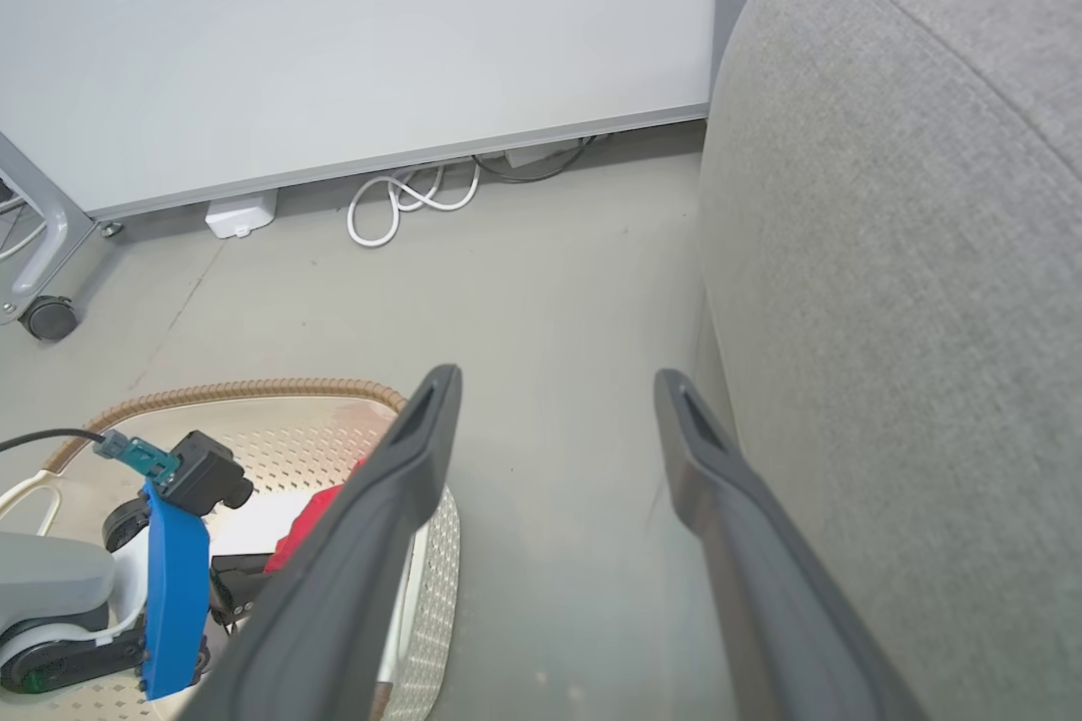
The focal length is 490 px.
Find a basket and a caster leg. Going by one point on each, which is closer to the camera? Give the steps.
Basket: pixel (244, 388), depth ≈ 34.1 cm
Caster leg: pixel (48, 317), depth ≈ 63.6 cm
Comparison: 34.1 < 63.6
Closer to the camera: basket
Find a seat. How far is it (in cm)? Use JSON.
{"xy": [976, 301], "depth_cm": 11.4}
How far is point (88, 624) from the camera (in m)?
0.211
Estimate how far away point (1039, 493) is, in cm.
9.4
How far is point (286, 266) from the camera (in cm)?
66.9
